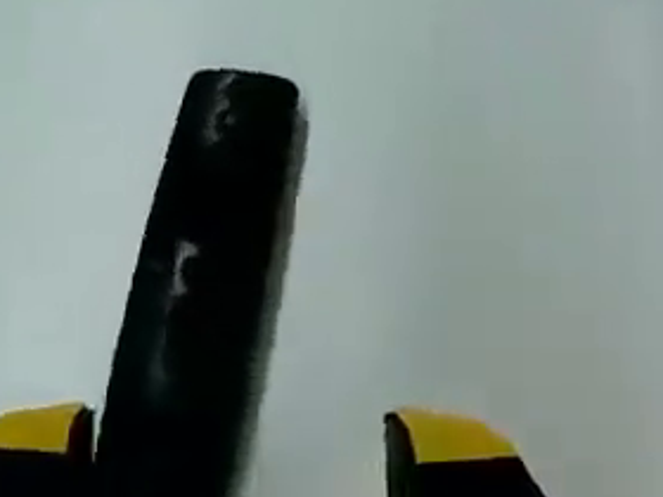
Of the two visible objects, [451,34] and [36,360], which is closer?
[36,360]

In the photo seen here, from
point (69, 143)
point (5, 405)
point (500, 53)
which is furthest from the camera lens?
point (500, 53)

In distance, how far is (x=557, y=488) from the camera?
0.139 meters

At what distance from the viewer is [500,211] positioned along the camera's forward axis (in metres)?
0.161

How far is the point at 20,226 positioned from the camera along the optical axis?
144 millimetres

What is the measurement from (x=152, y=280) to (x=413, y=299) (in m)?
0.076

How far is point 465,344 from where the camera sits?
149 mm

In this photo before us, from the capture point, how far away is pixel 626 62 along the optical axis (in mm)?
187

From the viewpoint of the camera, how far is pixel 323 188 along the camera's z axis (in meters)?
0.158

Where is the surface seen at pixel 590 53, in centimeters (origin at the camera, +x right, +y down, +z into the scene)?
(11.7, -7.8, 18.6)

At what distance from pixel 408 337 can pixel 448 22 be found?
122 millimetres

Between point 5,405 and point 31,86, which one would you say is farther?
point 31,86

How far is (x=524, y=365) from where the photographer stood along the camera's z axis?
5.85 inches

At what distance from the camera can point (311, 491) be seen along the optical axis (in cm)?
13.4

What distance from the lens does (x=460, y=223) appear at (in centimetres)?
15.9

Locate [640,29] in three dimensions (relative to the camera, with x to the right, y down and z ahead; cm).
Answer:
(15.7, -9.6, 19.5)

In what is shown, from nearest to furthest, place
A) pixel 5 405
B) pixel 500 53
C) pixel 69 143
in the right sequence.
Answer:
pixel 5 405 → pixel 69 143 → pixel 500 53

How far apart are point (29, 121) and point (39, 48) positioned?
0.035 metres

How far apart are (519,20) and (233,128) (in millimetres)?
133

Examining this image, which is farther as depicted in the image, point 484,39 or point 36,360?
point 484,39

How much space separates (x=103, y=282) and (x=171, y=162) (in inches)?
1.71

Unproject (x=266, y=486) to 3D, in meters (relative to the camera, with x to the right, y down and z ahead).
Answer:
(-0.016, 0.069, 0.133)

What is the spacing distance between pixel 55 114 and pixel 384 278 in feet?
0.418
